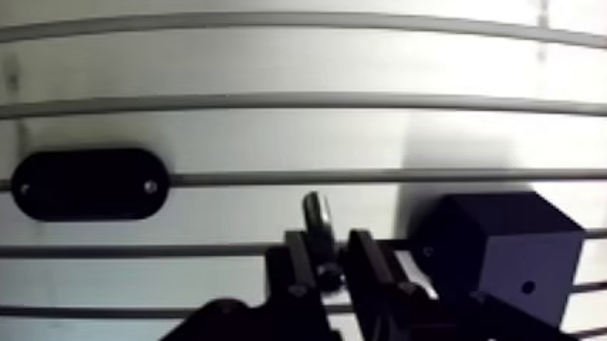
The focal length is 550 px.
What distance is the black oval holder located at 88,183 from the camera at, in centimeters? 33 cm or so.
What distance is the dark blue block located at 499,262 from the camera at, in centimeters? 29 cm or so.
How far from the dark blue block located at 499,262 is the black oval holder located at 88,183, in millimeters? About 252 mm, straight-line.
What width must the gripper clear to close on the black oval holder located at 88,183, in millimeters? It's about 46 mm across.
